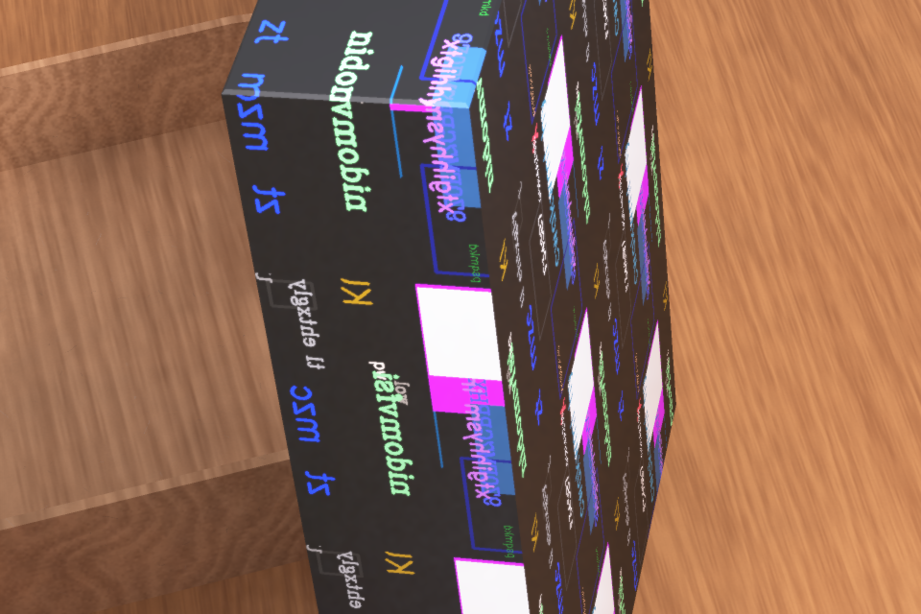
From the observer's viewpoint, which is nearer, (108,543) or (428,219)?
(428,219)

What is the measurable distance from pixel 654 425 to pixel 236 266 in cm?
17.4

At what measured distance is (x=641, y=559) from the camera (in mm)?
930

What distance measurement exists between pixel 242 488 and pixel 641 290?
13.1 cm

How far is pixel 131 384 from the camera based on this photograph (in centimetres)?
100.6

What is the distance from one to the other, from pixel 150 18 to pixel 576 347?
397mm

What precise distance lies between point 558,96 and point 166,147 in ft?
1.191

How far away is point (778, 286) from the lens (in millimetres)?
1015

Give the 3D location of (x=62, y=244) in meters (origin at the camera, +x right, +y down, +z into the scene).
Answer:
(-0.132, -0.021, 1.058)

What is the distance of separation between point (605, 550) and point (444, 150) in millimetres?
231

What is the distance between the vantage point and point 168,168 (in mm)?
1082

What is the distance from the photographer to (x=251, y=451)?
979 millimetres

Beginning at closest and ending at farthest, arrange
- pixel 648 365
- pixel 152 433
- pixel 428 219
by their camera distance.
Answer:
pixel 428 219 < pixel 648 365 < pixel 152 433

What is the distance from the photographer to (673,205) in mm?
1048

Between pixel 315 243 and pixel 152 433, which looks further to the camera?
pixel 152 433

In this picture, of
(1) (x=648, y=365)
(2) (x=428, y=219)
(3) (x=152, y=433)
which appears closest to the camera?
(2) (x=428, y=219)

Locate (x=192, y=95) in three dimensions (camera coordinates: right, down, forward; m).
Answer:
(-0.092, -0.072, 1.087)

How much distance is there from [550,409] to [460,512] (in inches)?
1.68

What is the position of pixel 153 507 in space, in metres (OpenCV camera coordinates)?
(-0.089, 0.058, 0.919)

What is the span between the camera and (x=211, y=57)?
42.46 inches

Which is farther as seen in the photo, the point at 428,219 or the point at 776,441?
the point at 776,441

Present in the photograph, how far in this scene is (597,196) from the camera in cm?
81.1

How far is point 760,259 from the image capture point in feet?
3.364
